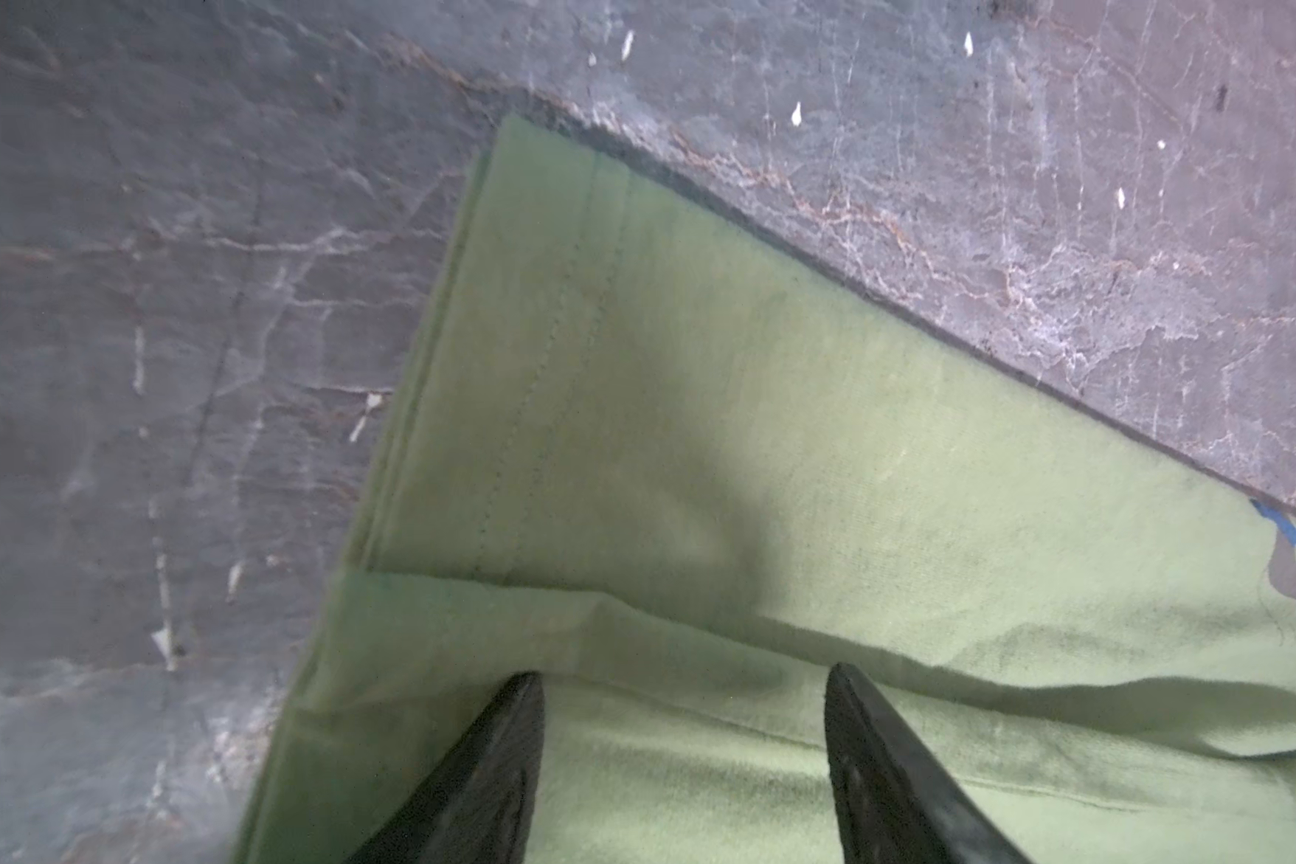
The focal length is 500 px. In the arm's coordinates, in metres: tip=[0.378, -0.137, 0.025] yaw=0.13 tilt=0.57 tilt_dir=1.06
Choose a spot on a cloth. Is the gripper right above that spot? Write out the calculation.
Cloth: pixel (702, 487)
Going straight down, the gripper lands at: (660, 682)
Gap right in the image ≈ 0.010 m
Gap up in the image ≈ 0.038 m
Image right, in the arm's axes = (cos(yaw), sin(yaw)) = (cos(0.13), sin(0.13)) = (0.992, 0.130)
Image up, in the arm's axes = (-sin(yaw), cos(yaw)) = (-0.130, 0.992)
Move = gap right * image right + gap up * image up = 0.010 * (0.992, 0.130) + 0.038 * (-0.130, 0.992) = (0.005, 0.039) m
Target = tip + move = (0.378, -0.137) + (0.005, 0.039) = (0.383, -0.098) m
Length of the move = sqrt(0.005^2 + 0.039^2) = 0.039 m
Lined up (within 0.02 m)? 0.039 >= 0.02, so no
